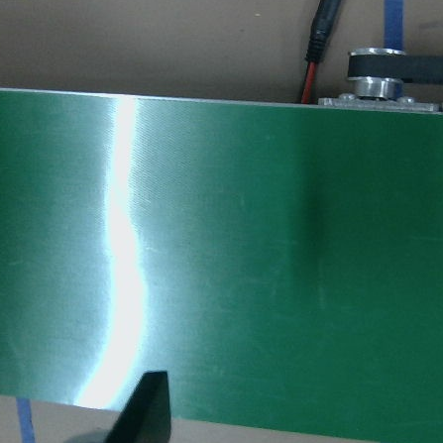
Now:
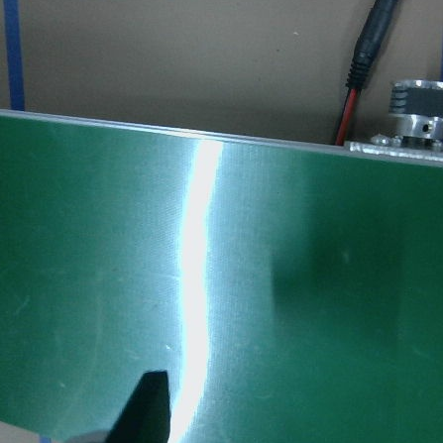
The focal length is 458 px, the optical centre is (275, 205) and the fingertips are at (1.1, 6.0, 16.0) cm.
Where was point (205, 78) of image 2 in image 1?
[174, 57]
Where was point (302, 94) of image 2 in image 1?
[267, 69]
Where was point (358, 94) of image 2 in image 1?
[316, 67]
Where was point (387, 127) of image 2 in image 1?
[347, 89]
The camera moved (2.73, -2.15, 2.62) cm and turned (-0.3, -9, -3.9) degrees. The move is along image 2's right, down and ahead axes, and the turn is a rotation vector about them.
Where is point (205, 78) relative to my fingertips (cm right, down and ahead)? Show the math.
Match in image 1: (174, 57)
Lens distortion: small
With the camera's turn undone = (174, 57) rotated by (0.3, 9, 3.9) degrees = (257, 53)
Disparity in x = 257 - 205 = 52 px
Pixels from centre = 257 - 275 = -18 px
Depth = (focal length * move right - pixels from centre * move ahead) / disparity = (458 * 2.73 - (-18) * 2.62) / 52 = (1250.34 - (-47.16)) / 52 = 1297.5 / 52 = 25.0 cm
Right of the camera = (x - centre x) * depth / focal length = (205 - 275) * 25.0 / 458 = -3.8 cm
Down from the camera = (y - centre y) * depth / focal length = (78 - 205) * 25.0 / 458 = -6.9 cm
From the fingertips = (right, down, depth) - fingertips = (-3.8, -6.9, 25.0) - (1.1, 6.0, 16.0) = (-4.9, -12.9, 9.0) cm
Would the fingertips close on that exact spot? no
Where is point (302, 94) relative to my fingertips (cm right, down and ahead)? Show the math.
Match in image 1: (267, 69)
Lens distortion: small
With the camera's turn undone = (267, 69) rotated by (0.3, 9, 3.9) degrees = (349, 67)
Disparity in x = 349 - 302 = 47 px
Pixels from centre = 349 - 275 = 74 px
Depth = (focal length * move right - pixels from centre * move ahead) / disparity = (458 * 2.73 - 74 * 2.62) / 47 = (1250.34 - 193.88) / 47 = 1056.46 / 47 = 22.5 cm
Right of the camera = (x - centre x) * depth / focal length = (302 - 275) * 22.5 / 458 = 1.3 cm
Down from the camera = (y - centre y) * depth / focal length = (94 - 205) * 22.5 / 458 = -5.5 cm
From the fingertips = (right, down, depth) - fingertips = (1.3, -5.5, 22.5) - (1.1, 6.0, 16.0) = (0.2, -11.5, 6.5) cm
Would the fingertips close on that exact spot? no
